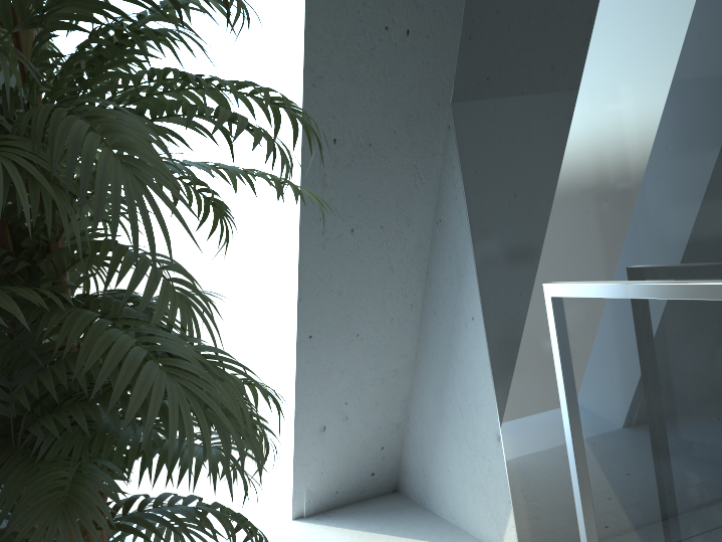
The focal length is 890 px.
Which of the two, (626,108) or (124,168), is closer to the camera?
(124,168)

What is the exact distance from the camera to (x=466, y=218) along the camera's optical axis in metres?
2.57

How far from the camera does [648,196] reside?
177 cm

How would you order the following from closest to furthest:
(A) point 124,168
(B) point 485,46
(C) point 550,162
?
(A) point 124,168
(C) point 550,162
(B) point 485,46

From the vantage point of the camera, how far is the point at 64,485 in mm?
1194

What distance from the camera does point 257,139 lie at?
4.13 feet

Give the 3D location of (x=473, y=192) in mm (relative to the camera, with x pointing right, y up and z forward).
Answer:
(317, 220, 2495)

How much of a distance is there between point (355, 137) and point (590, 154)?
0.78 metres

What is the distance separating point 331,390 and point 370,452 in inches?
16.1

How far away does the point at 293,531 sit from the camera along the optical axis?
328 cm

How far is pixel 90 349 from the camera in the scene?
1058mm

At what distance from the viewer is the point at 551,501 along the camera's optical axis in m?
2.35

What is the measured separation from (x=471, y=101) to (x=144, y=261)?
1.43 m

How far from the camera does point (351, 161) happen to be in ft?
8.34

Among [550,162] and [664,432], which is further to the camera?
[550,162]

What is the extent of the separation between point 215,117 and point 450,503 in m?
2.04

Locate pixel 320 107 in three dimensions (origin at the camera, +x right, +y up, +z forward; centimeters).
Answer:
(-11, 44, 241)

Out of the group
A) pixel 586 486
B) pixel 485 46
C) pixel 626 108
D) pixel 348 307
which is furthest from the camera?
pixel 348 307

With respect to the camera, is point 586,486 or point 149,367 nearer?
point 149,367

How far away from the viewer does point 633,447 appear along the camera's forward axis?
6.43 feet

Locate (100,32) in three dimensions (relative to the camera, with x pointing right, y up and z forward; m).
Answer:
(-0.41, 0.38, 1.45)

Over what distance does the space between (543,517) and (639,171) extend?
108 cm

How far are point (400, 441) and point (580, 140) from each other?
1735 mm
